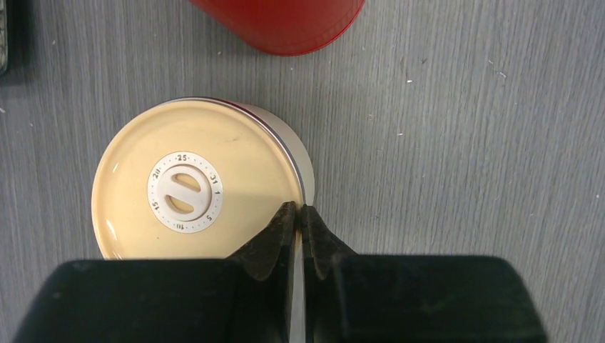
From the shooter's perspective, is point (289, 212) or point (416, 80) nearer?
point (289, 212)

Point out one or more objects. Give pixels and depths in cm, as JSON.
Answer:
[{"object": "cream tub", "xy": [189, 189], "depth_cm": 15.9}]

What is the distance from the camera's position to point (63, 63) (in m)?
0.235

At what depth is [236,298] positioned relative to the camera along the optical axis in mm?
44

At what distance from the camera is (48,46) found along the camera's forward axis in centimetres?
23.4

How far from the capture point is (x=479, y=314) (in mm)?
31

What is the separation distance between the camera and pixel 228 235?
0.162 m

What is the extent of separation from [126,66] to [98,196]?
4.51 inches

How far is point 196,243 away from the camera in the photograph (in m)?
0.165

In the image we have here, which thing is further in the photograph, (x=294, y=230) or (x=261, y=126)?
(x=261, y=126)

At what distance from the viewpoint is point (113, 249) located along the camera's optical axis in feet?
0.550

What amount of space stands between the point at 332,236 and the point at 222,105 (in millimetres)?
88

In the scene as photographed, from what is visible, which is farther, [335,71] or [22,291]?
[22,291]

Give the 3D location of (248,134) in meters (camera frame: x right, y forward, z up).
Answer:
(-0.026, 0.151, 0.019)

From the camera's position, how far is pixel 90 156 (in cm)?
24.6

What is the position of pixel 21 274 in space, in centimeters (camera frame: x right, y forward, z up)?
(-25.6, 27.8, -9.2)

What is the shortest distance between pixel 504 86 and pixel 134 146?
22.2 cm

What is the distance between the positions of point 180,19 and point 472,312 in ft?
0.803
